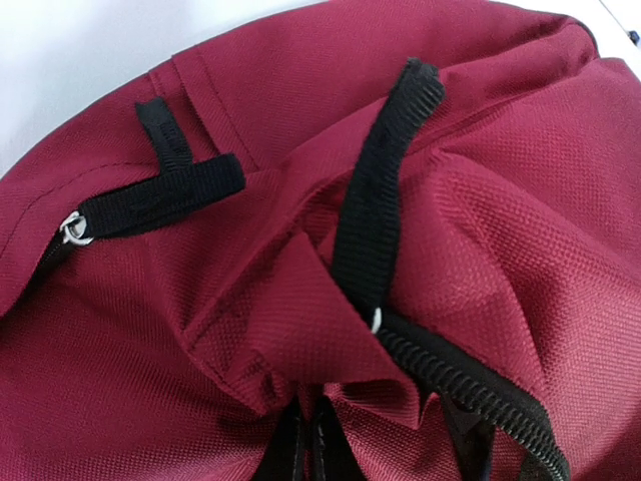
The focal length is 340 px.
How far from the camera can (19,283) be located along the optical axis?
8.3 cm

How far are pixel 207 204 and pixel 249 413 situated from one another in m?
0.063

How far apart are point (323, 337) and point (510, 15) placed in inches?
7.72

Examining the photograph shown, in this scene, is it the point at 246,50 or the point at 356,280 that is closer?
the point at 356,280

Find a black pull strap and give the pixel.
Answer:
(381, 200)

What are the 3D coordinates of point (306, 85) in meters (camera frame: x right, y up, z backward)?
(-0.002, 0.055, -0.119)

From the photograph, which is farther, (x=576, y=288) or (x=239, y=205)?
(x=239, y=205)

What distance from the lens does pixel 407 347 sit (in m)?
0.072

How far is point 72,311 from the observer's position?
0.093 m

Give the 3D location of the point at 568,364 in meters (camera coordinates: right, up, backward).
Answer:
(0.074, -0.038, -0.074)

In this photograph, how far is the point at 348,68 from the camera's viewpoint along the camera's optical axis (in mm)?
122

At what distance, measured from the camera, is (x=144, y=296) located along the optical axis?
3.72 inches

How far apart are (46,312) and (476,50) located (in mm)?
212

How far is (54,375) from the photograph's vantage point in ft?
0.271

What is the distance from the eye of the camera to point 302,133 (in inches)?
4.62

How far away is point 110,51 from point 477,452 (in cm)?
21.1

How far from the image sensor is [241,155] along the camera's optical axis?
0.373 ft

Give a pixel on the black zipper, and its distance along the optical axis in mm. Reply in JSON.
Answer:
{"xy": [471, 385], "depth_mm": 65}
